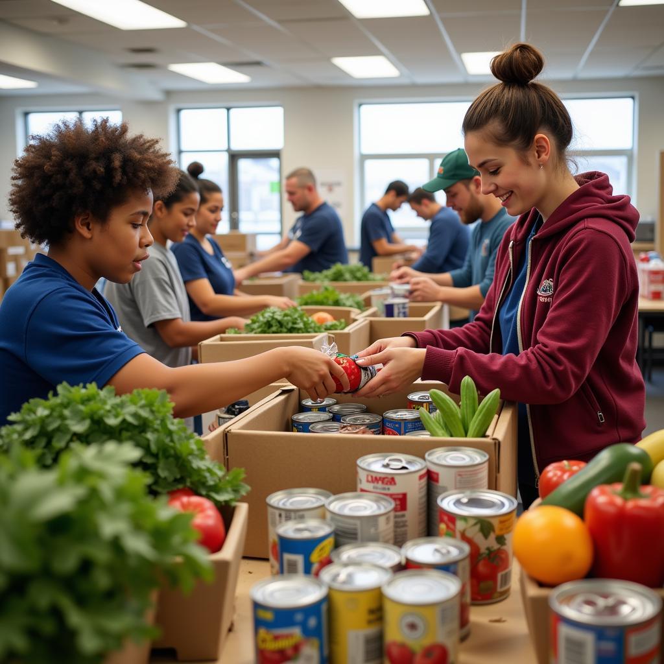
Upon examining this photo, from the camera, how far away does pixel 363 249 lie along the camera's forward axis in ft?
23.3

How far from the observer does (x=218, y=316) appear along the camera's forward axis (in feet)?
12.0

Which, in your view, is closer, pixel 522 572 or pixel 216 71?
pixel 522 572

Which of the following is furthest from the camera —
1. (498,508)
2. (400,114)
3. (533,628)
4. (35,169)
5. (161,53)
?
(400,114)

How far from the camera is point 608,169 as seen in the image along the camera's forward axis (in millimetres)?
10703

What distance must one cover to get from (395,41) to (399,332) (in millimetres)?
5212

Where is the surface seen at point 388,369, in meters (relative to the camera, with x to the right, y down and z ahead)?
(0.13, 0.09, 1.74)

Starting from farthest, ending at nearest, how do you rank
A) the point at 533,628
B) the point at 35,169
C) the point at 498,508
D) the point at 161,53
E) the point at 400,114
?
the point at 400,114, the point at 161,53, the point at 35,169, the point at 498,508, the point at 533,628

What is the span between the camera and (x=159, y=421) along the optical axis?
1155mm

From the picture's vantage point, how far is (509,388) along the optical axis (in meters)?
1.60

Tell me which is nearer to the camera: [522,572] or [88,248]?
[522,572]

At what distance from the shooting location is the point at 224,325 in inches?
125

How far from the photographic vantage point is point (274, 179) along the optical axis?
11.7 meters

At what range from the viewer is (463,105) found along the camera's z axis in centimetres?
1092

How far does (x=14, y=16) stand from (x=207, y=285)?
481 cm

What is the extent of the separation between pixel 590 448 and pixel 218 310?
2.19 metres

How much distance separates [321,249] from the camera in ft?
17.4

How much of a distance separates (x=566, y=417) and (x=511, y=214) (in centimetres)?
50

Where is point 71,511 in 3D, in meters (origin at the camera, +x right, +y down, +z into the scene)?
(-0.26, 0.18, 0.75)

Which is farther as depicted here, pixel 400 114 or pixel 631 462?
pixel 400 114

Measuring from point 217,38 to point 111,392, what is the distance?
273 inches

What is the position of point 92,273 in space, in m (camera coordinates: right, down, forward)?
(-0.54, -0.13, 1.72)

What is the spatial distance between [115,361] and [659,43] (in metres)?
7.98
